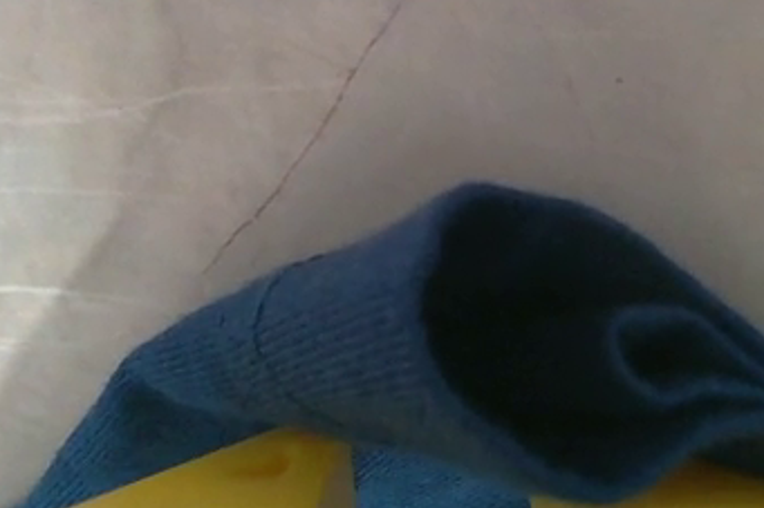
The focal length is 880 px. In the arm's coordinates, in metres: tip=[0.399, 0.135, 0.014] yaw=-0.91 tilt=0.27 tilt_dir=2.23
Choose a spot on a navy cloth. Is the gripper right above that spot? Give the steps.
Navy cloth: pixel (502, 350)
Going straight down, the gripper lands at: (452, 441)
Error right in the picture ≈ 0.007 m
Error up in the picture ≈ 0.021 m
Picture right, in the arm's axes = (cos(yaw), sin(yaw)) = (cos(-0.91), sin(-0.91)) = (0.614, -0.790)
Picture up, in the arm's axes = (-sin(yaw), cos(yaw)) = (0.790, 0.614)
Move = error right · picture right + error up · picture up = 0.007 · (0.614, -0.790) + 0.021 · (0.790, 0.614) = (0.021, 0.007) m
Goal = tip + move = (0.399, 0.135) + (0.021, 0.007) = (0.420, 0.142) m
Length of the move = √(0.021² + 0.007²) = 0.022 m
Lined up (within 0.02 m)? 0.022 ≥ 0.02, so no
